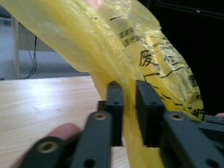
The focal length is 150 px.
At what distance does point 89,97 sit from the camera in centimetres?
49.6

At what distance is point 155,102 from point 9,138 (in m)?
0.330

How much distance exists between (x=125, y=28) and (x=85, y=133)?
0.343 feet

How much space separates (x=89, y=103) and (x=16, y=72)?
144.8 centimetres

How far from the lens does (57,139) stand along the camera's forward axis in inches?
2.38

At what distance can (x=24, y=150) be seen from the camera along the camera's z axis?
0.287 meters

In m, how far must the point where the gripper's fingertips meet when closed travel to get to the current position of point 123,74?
0.015

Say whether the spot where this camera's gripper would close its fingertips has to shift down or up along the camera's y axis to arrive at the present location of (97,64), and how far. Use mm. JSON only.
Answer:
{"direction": "up", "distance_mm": 23}

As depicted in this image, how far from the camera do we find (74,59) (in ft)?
0.410

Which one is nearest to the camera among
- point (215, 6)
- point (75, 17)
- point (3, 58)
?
point (75, 17)

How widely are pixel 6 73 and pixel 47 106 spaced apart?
5.112 feet

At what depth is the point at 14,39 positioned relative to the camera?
1.488 m

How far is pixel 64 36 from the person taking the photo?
112mm

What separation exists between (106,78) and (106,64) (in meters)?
0.013

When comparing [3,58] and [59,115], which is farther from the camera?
[3,58]

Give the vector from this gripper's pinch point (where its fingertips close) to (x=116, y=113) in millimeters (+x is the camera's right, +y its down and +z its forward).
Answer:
(-9, 8, -33)

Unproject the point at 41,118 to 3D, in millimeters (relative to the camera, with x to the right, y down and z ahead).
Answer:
(-170, 83, 366)

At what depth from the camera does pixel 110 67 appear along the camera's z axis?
11.4 centimetres

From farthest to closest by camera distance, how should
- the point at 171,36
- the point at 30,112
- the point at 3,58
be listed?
the point at 3,58
the point at 171,36
the point at 30,112

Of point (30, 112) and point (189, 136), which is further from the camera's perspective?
point (30, 112)

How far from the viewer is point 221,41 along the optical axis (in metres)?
1.025

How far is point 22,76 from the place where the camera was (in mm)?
1610

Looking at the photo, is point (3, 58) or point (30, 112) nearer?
point (30, 112)

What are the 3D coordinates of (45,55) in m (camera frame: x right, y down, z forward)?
(-0.927, -0.398, 2.144)

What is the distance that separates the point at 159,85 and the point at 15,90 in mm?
440

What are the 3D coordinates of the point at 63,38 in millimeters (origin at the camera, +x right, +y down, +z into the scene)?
(-36, -34, 113)

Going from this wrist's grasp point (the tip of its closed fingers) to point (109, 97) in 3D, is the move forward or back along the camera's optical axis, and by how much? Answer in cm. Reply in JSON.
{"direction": "back", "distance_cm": 2.7}
